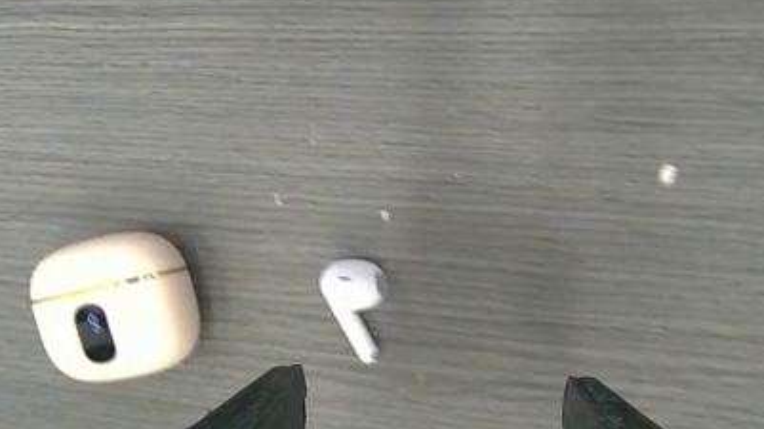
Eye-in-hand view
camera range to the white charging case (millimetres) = 219
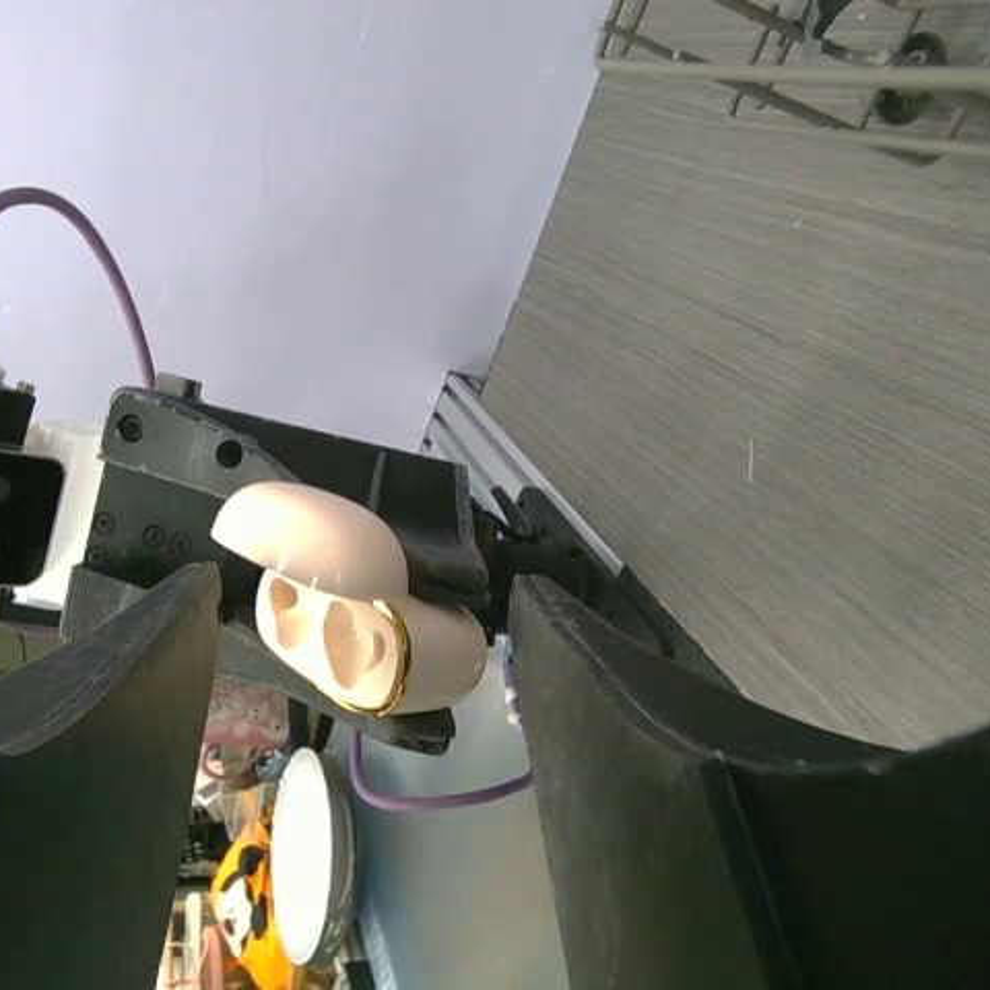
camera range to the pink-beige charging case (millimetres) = 144
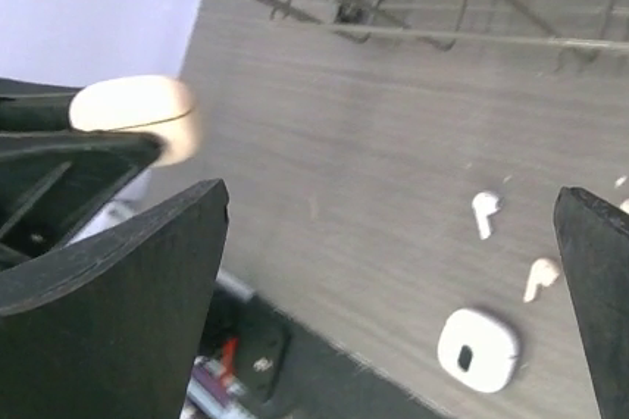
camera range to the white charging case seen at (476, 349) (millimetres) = 369
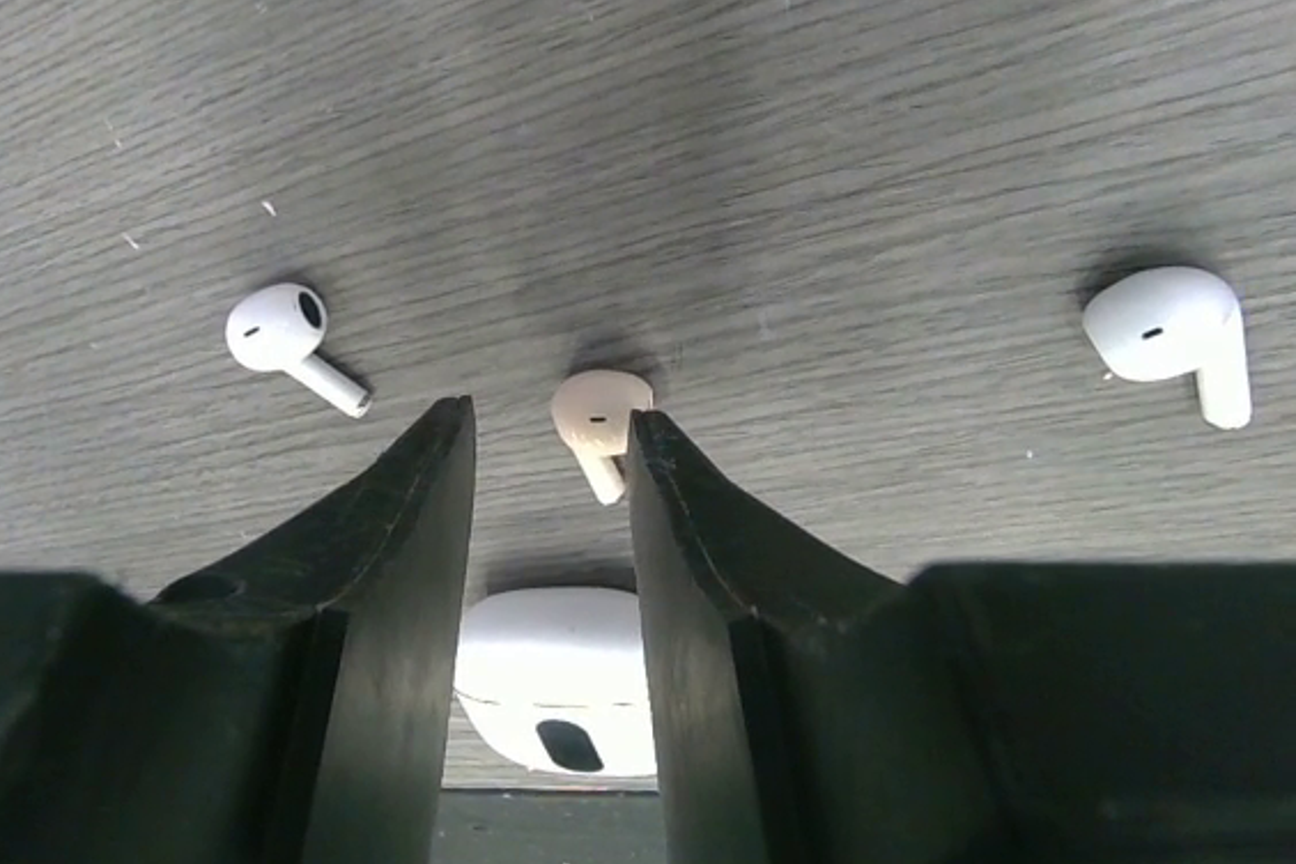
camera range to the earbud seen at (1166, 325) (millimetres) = 119
